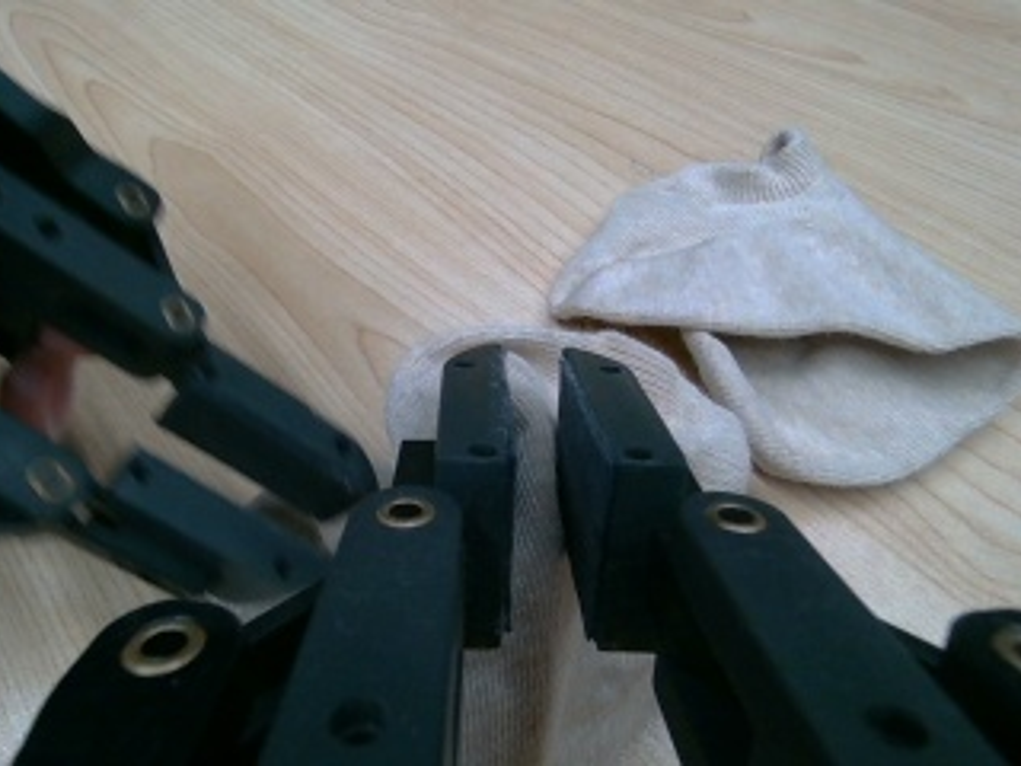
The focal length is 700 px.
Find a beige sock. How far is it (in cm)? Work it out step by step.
Location: (863, 359)
Endpoints: (638, 192), (950, 445)
Apparent size = √((950 - 638)² + (445 - 192)²) = 402 px
Actual size ≈ 9.9 cm
Depth = focal length × actual size / apparent size = 700 × 9.9 / 402 = 17.2 cm
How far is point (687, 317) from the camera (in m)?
0.16
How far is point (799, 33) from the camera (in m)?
0.28
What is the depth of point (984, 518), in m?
0.15
